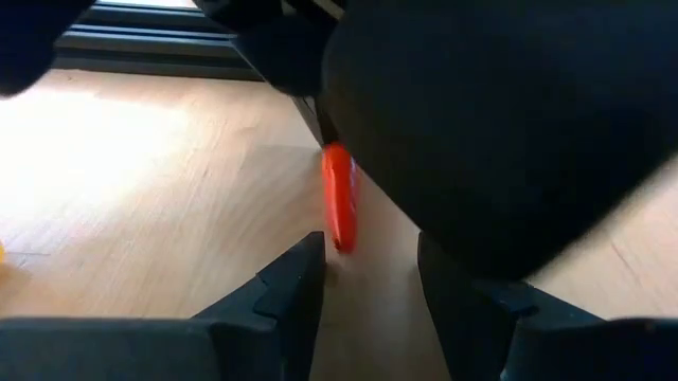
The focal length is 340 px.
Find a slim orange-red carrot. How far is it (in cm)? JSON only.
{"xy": [340, 170], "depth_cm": 12.9}
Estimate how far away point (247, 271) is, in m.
0.12
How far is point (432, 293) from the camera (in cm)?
10.2
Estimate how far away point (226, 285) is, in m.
0.12
